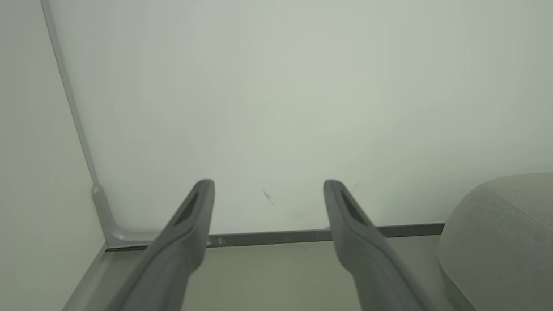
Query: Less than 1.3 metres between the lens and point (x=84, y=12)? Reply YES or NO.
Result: YES.
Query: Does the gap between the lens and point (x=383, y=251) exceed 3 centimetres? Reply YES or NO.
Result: YES.
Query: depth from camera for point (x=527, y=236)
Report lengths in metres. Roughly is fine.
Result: 0.47
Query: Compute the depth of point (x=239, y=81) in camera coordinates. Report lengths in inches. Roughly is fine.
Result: 29
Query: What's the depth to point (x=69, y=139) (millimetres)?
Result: 710
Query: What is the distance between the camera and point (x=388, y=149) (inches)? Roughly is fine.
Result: 33
